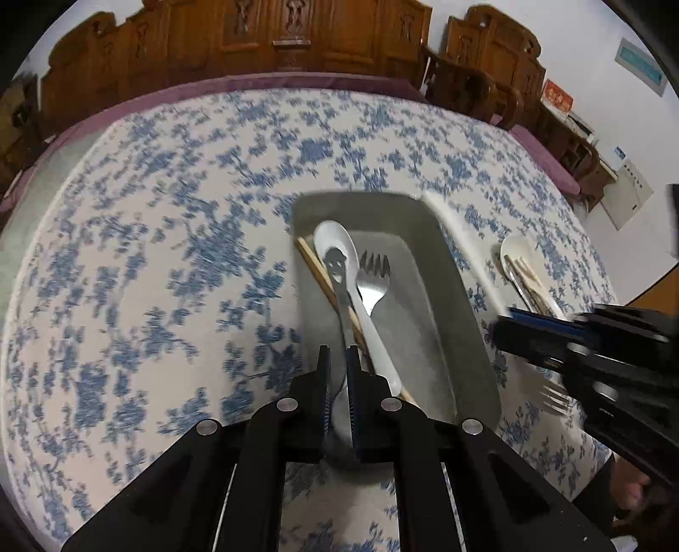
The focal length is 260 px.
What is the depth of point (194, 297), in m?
0.20
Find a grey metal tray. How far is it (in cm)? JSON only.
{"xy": [425, 321], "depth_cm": 22.0}
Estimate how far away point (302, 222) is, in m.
0.22
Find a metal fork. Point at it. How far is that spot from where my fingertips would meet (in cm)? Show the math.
Where the fingertips would meet: pixel (338, 357), depth ≈ 13.1 cm
Metal fork: pixel (373, 271), depth ≈ 21.9 cm
Ahead = object depth - fingertip depth = 21.9 - 13.1 = 8.8 cm
Right of the fingertips ≈ 2.9 cm
Down from the fingertips ≈ -5.0 cm
Total distance = √(ahead² + right² + down²) = √(8.8² + 2.9² + (-5.0)²) = 10.5 cm
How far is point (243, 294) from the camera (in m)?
0.21
